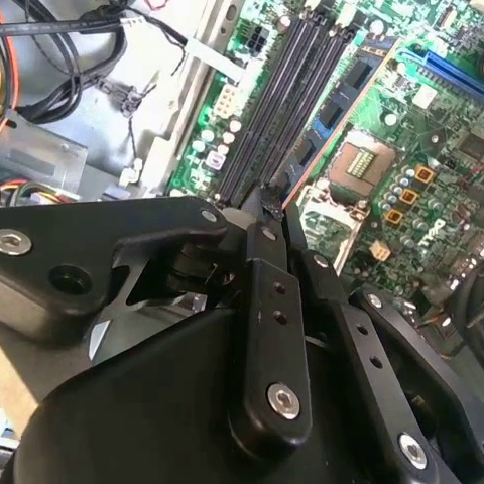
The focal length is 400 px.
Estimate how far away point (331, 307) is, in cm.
10.0
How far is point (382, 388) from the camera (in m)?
0.077
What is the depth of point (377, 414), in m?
0.070
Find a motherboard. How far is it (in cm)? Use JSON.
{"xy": [412, 121], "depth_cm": 27.4}
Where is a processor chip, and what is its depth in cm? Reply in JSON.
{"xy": [361, 163], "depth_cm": 28.8}
